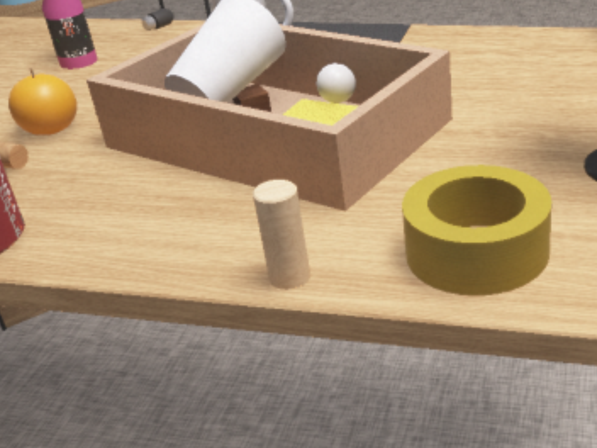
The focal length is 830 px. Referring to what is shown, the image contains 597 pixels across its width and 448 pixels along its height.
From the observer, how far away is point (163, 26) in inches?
47.80

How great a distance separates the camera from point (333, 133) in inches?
27.47

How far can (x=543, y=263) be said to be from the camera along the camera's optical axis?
0.619m

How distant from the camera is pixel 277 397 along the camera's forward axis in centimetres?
172.9

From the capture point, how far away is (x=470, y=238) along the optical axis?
589 mm

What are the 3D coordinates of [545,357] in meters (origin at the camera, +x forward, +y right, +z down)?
(0.576, 0.177, 0.095)

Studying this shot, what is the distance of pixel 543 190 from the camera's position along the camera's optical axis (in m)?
0.630

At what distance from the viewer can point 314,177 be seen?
737 millimetres

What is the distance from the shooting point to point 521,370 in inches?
66.15

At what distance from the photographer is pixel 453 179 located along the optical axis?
664mm

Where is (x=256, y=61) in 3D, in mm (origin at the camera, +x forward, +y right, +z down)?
(874, -40, -166)

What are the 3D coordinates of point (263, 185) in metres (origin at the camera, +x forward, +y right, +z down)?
(0.628, -0.024, -0.028)
